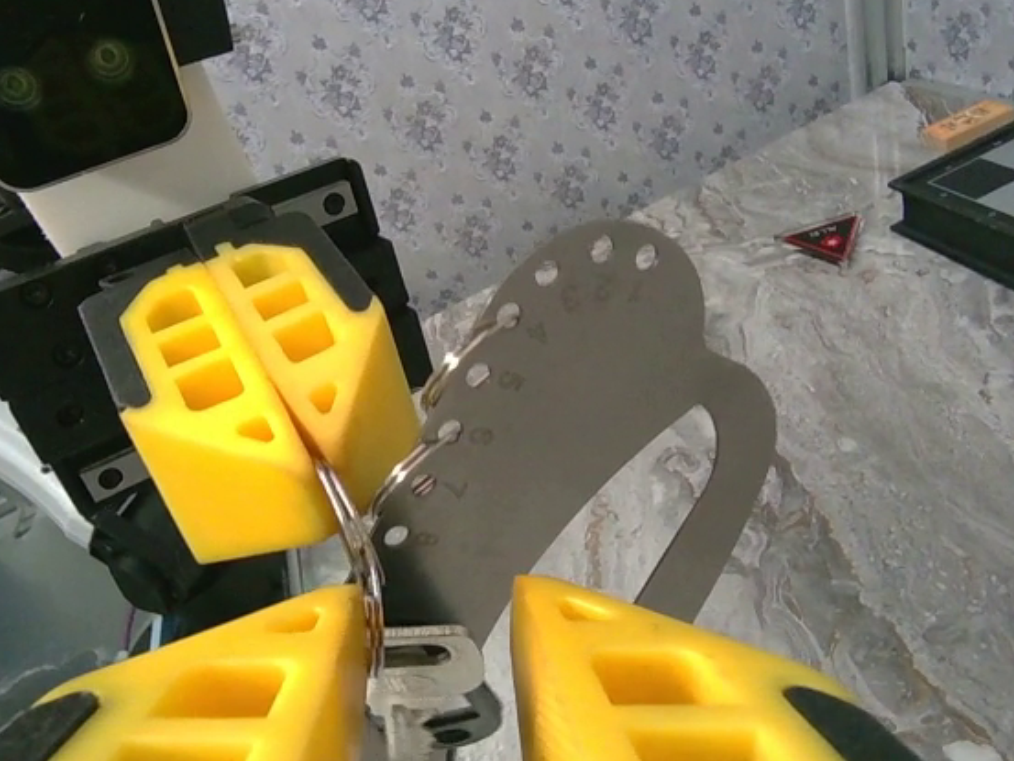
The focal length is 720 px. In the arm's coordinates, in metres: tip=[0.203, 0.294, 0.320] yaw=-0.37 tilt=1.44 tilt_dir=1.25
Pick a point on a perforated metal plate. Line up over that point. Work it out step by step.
Perforated metal plate: pixel (613, 400)
Going straight down, the gripper lands at: (485, 686)
Gap right in the image ≈ 0.030 m
Gap up in the image ≈ 0.035 m
Image right, in the arm's axes = (cos(yaw), sin(yaw)) = (cos(-0.37), sin(-0.37)) = (0.932, -0.362)
Image up, in the arm's axes = (-sin(yaw), cos(yaw)) = (0.362, 0.932)
Move = gap right × image right + gap up × image up = 0.030 × (0.932, -0.362) + 0.035 × (0.362, 0.932) = (0.041, 0.022) m
New position = tip + move = (0.203, 0.294) + (0.041, 0.022) = (0.244, 0.316) m
Distance to move = √(0.041² + 0.022²) = 0.047 m
Lined up before the move (within 0.02 m)? 0.047 ≥ 0.02, so no
